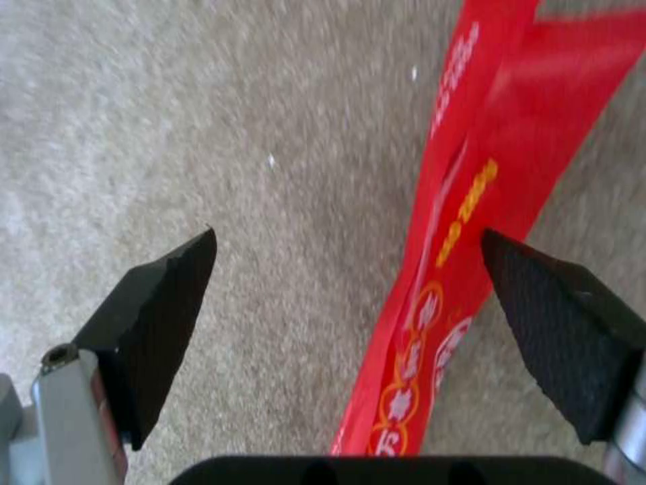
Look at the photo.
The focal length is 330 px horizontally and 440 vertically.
Operator: From the viewpoint of this shot, is the wrapper @ (465, 236) under 24 cm away?
Options: Yes | No
Robot: Yes
Operator: Estimate depth: the surface at (161, 180).
Options: 13 cm | 8 cm | 34 cm | 21 cm
Robot: 21 cm
Operator: Please report the distance between the lens and the surface at (315, 114).
Options: 28 cm | 46 cm | 17 cm | 10 cm
Robot: 17 cm
